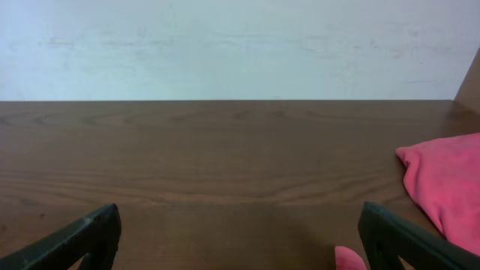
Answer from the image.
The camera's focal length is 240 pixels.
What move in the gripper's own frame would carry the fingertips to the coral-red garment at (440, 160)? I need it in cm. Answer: In the end effector's own frame, reaching the coral-red garment at (440, 160) takes a move of 31.9 centimetres to the right, 12.6 centimetres down and 25.9 centimetres forward.
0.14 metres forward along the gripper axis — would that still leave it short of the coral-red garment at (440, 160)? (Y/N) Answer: Y.
